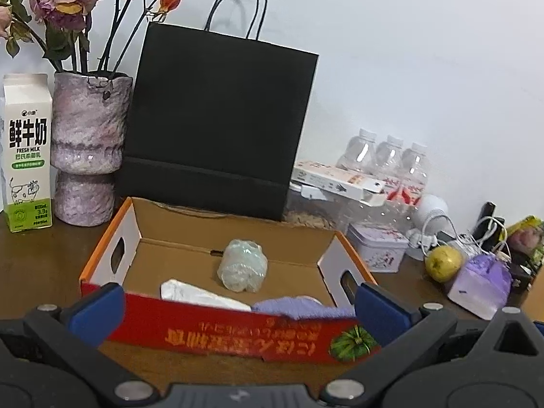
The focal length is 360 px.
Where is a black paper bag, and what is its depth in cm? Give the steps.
Position in the image: (219, 105)
Endpoints: (199, 208), (232, 36)
Apparent size = sqrt((232 - 199)^2 + (208 - 36)^2) = 175 px
Actual size: about 26.1 cm
Depth = focal length * actual size / apparent size = 360 * 26.1 / 175 = 53.7 cm
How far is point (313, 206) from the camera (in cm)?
58.7
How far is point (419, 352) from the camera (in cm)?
7.0
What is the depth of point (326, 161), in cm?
67.2
